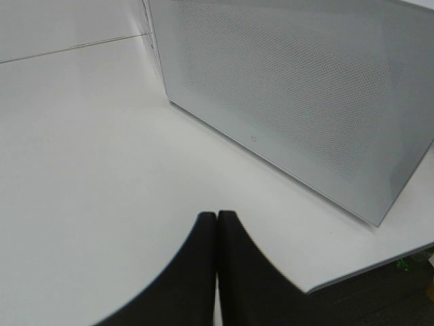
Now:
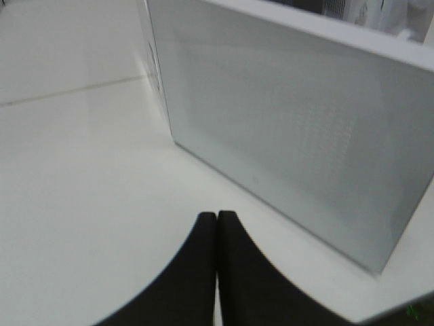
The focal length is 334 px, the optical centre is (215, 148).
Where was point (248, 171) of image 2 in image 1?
[246, 130]
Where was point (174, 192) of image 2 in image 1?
[171, 153]
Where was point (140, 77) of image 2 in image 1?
[133, 36]
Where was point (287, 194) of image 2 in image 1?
[286, 152]
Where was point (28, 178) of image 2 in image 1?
[21, 140]
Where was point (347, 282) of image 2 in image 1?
[344, 236]
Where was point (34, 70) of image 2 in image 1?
[21, 30]
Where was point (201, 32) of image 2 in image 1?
out of view
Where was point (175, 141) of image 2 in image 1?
[170, 100]
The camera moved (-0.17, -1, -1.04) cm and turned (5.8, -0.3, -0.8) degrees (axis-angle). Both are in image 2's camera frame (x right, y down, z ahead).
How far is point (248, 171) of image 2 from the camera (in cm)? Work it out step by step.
In image 1: (246, 130)
Lens distortion: small
Without the rotation = (246, 130) rotated by (-5.8, 0.3, 0.8) degrees = (248, 164)
Disparity in y = 164 - 171 = -7 px, too small to triangulate
Depth ≈ 45.4 cm
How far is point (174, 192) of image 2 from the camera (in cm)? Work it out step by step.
In image 1: (171, 153)
Lens distortion: small
Without the rotation = (171, 153) rotated by (-5.8, 0.3, 0.8) degrees = (172, 186)
Disparity in y = 186 - 192 = -6 px, too small to triangulate
Depth ≈ 49.6 cm
